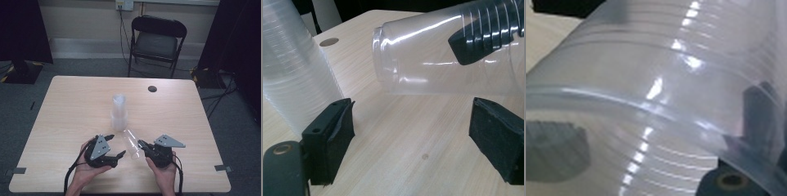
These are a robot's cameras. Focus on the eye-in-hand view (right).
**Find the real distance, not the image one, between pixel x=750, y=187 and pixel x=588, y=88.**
Approx. 3 cm

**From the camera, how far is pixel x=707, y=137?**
Approx. 7 cm

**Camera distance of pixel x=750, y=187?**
Approx. 7 cm

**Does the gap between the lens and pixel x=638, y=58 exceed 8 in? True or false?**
False

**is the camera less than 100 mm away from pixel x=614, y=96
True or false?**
True

